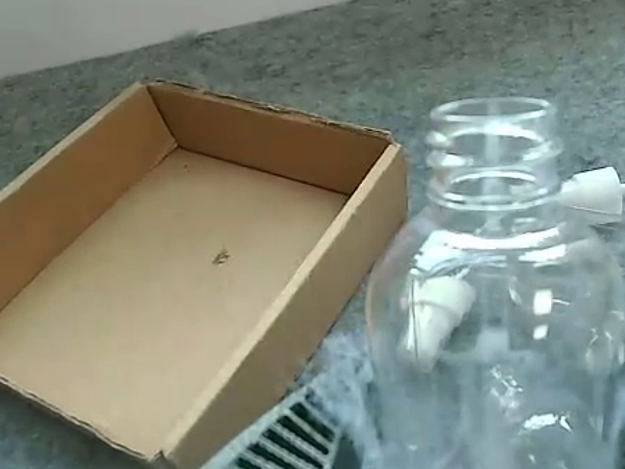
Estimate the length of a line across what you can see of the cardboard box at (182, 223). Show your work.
True size ≈ 15.8 cm
Endpoints: (53, 410), (263, 106)
Apparent size = √((263 − 53)² + (410 − 106)²) = 369 px
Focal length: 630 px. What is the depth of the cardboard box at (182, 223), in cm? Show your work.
Distance = focal length × true size ÷ apparent size = 630 × 15.8 ÷ 369 = 27.0 cm
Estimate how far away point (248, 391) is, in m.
0.214
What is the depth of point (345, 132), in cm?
27.7
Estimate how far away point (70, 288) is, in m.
0.289
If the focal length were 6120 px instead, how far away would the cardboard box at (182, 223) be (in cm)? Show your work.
Distance = focal length × true size ÷ apparent size = 6120 × 15.8 ÷ 369 = 262.0 cm
